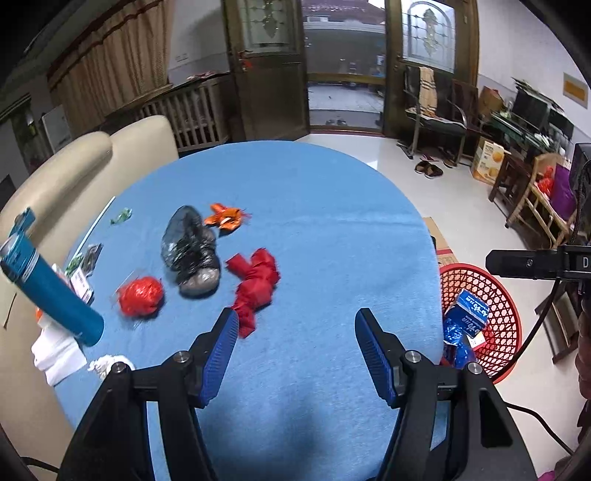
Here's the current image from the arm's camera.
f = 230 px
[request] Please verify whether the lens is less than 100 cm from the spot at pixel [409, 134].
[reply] no
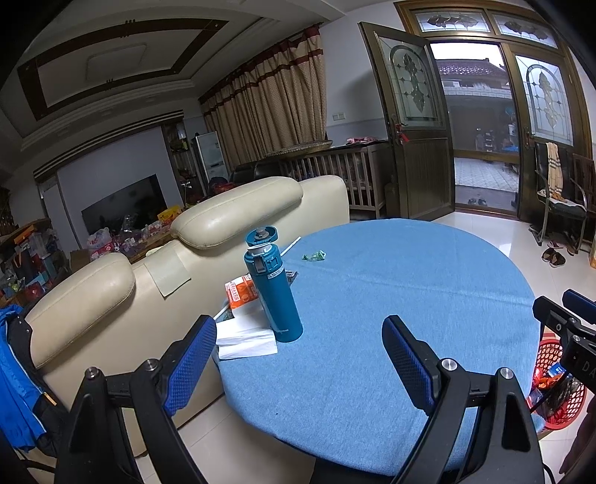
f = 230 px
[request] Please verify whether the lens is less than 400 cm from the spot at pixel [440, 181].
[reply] yes
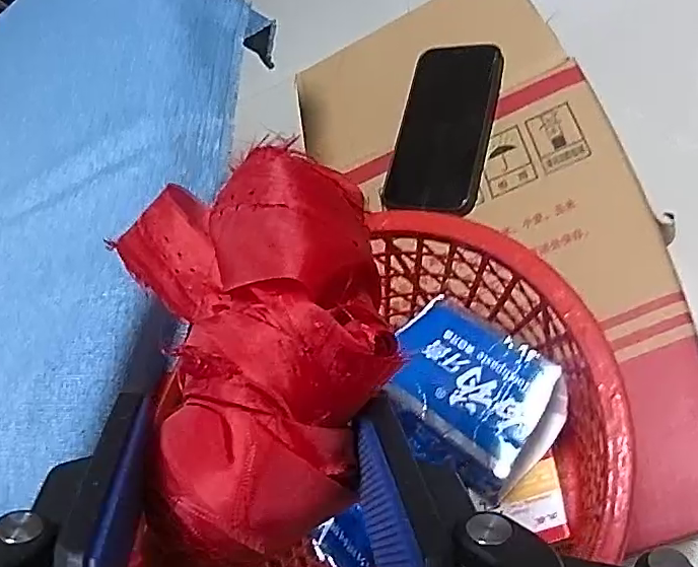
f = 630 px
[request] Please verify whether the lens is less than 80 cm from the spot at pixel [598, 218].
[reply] yes
